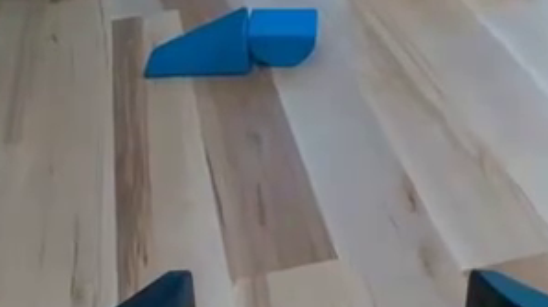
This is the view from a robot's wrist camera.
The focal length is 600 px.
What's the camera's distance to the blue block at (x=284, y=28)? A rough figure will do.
13 in
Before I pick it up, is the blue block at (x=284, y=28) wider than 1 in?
yes
